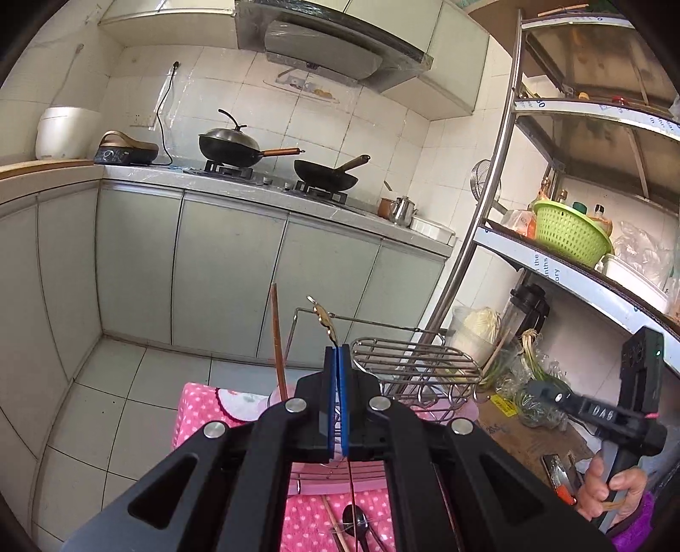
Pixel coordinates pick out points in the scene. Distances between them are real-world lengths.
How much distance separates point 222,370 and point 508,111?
141.9cm

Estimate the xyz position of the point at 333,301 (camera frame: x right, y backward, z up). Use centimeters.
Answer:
(-1.7, -112.0, -5.8)

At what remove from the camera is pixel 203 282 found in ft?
2.998

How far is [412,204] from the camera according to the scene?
4.249 feet

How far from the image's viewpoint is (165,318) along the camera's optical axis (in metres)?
0.923

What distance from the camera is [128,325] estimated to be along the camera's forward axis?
0.877m

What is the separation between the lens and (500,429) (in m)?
0.452

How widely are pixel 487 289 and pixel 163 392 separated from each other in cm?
136.8

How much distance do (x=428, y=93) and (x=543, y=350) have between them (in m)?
1.311

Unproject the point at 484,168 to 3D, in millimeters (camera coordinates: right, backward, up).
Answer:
(400, -576, 323)

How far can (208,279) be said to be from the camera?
0.916m

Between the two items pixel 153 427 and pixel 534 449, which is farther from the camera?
pixel 153 427

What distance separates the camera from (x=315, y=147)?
1331mm

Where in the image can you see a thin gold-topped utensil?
[322,316]

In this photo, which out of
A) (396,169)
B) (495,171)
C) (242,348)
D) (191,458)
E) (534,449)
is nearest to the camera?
(191,458)

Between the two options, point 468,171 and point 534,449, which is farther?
point 468,171

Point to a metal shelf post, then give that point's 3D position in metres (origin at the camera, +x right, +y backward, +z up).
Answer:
[480,237], at (0.357, -0.579, 0.124)

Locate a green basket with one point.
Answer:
(569, 237)

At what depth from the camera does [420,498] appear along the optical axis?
42 millimetres

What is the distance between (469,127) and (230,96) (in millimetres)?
1311
